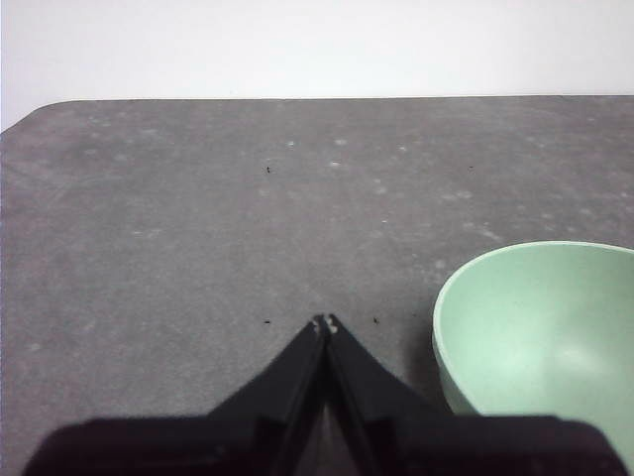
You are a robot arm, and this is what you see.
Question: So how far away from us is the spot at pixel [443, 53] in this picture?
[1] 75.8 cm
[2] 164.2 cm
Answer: 1

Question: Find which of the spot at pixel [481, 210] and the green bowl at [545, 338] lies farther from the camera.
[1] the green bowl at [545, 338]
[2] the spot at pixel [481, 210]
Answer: 2

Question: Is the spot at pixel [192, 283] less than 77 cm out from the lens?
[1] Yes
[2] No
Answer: 1

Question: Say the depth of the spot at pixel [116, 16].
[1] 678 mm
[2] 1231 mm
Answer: 1

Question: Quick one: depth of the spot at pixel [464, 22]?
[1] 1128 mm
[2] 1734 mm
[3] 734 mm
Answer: 3

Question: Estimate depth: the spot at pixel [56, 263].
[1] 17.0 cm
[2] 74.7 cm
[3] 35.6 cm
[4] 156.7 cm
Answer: 3

